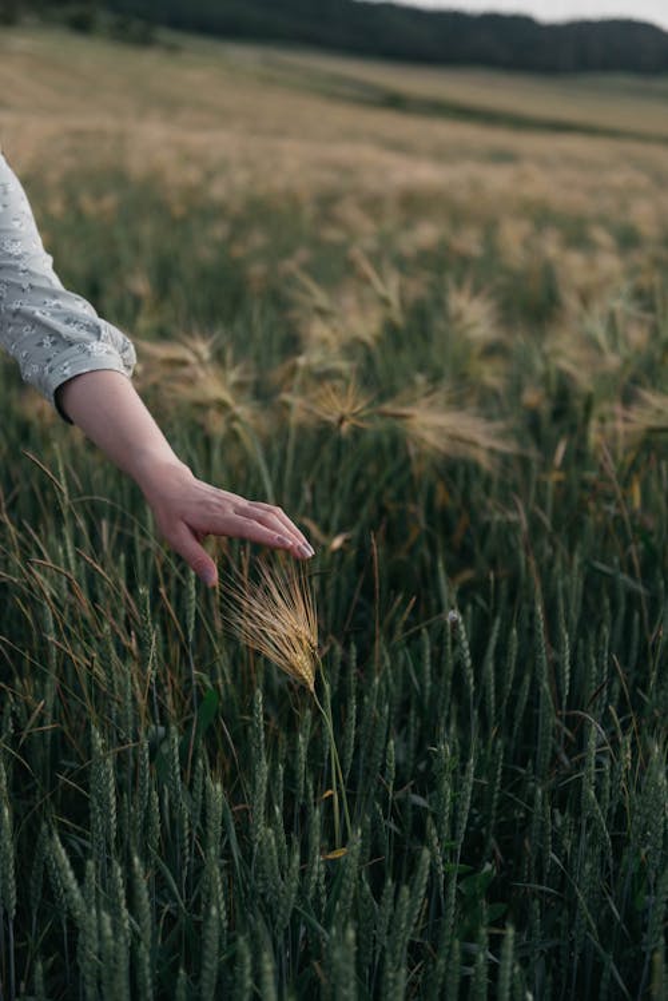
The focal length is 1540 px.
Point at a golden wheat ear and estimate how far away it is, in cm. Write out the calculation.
Location: (275, 615)
Edges: (245, 559), (313, 690)
Size in the image = √((313 − 245)² + (690 − 559)²) = 148 px
Real size ≈ 14.0 cm
Depth = focal length × real size ÷ size in the image = 1540 × 14.0 ÷ 148 = 145.7 cm
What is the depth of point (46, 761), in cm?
159.7
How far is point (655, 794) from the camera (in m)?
1.373
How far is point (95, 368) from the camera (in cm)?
150.7
